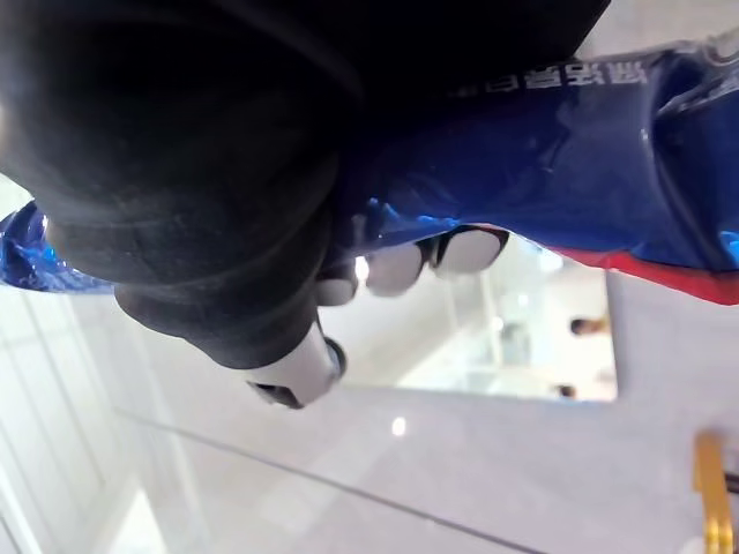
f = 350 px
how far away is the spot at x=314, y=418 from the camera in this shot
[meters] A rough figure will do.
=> 0.65 m
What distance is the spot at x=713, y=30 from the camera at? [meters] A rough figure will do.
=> 0.23 m
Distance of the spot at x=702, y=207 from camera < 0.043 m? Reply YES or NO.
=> NO
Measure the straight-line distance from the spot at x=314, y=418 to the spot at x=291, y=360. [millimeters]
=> 601 mm
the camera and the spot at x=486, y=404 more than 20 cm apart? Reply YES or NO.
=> YES
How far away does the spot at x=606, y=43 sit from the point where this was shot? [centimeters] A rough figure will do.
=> 27 cm
